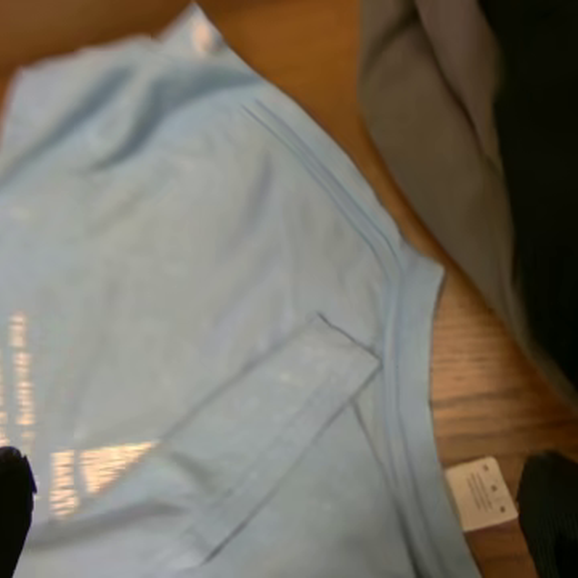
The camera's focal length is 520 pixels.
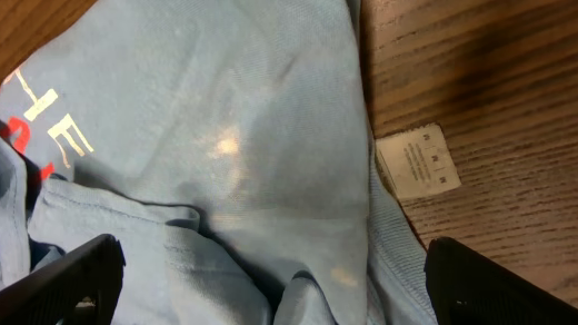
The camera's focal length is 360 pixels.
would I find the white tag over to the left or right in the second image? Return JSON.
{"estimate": "right"}
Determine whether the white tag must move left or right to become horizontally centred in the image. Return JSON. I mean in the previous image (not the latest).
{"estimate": "left"}
